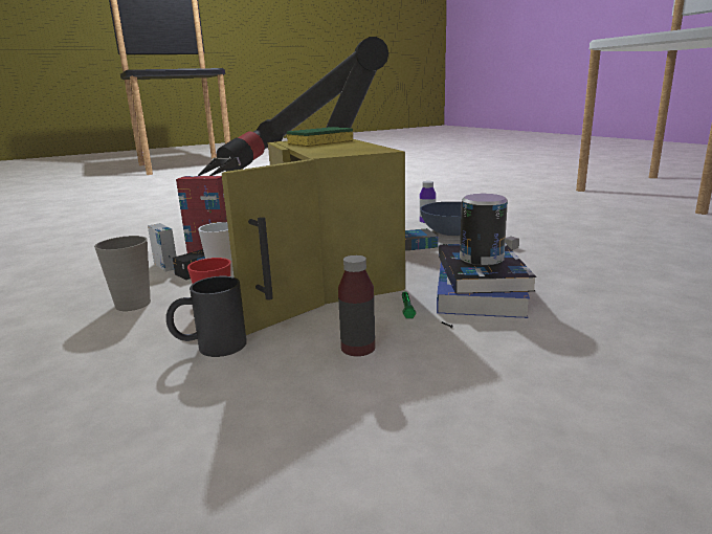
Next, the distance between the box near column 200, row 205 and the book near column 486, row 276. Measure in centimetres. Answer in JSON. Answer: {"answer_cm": 65.4}
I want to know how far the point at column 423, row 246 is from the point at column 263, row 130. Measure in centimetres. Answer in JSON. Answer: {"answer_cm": 60.9}
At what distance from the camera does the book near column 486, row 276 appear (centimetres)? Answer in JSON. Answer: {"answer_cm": 78.2}
